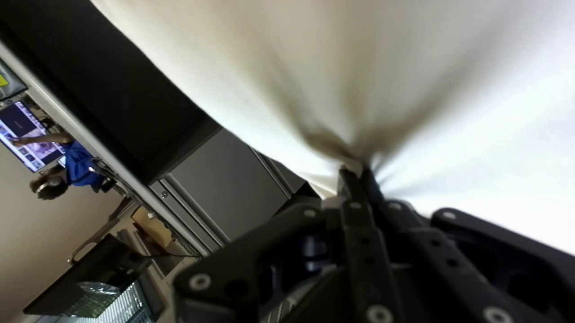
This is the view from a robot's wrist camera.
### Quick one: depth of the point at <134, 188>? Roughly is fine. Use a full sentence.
The depth of the point at <134, 188> is 1.07 meters.

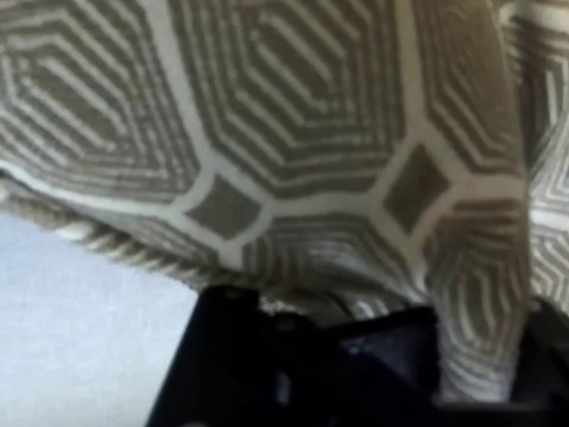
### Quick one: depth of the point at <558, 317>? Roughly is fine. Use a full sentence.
The depth of the point at <558, 317> is 0.12 meters.

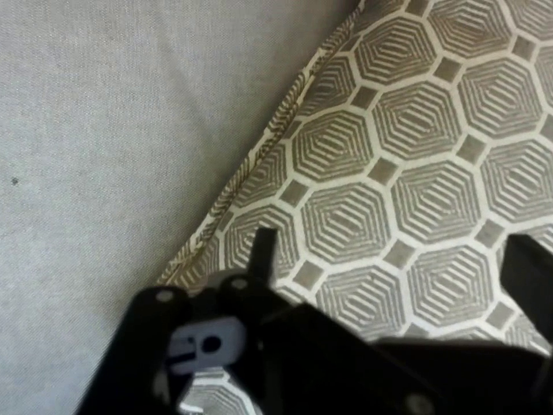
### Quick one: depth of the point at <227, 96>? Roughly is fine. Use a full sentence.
The depth of the point at <227, 96> is 0.31 meters.

